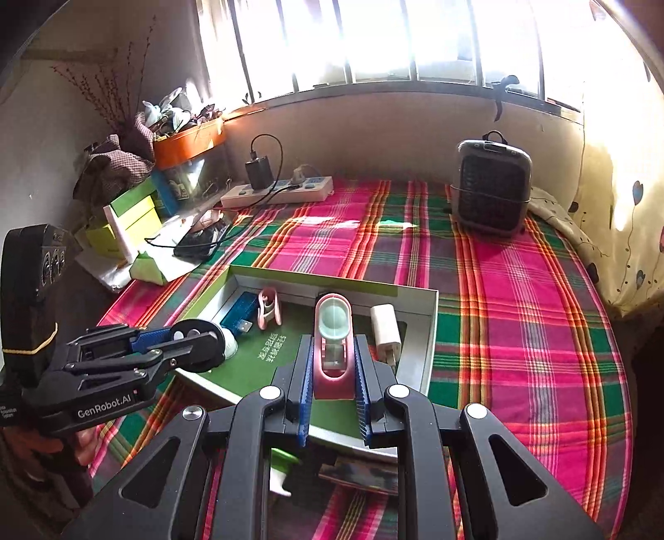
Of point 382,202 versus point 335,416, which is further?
point 382,202

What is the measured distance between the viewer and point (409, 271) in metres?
0.295

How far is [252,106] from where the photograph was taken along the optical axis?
553mm

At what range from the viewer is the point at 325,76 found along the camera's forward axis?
1.492ft

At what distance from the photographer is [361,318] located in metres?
0.250

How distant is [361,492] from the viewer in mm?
132

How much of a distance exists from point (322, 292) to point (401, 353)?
10.2 cm

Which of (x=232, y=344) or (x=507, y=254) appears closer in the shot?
(x=232, y=344)

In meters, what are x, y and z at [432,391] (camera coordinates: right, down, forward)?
(0.084, 0.092, 0.182)

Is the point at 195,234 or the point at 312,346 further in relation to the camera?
the point at 195,234

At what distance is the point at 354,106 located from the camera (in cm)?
46.4

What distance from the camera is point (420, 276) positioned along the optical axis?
0.285m

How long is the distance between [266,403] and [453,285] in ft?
0.826

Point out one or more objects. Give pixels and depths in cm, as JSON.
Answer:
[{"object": "pink nail clipper", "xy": [333, 345], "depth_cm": 11.1}, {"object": "disc", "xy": [203, 357], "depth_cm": 15.8}, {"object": "box", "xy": [432, 332], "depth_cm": 19.8}]

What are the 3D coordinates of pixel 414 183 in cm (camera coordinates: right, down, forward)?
(17.8, -20.2, 49.4)

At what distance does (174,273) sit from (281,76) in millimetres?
534

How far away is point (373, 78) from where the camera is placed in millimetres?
426

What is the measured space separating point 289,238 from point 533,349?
0.353 m
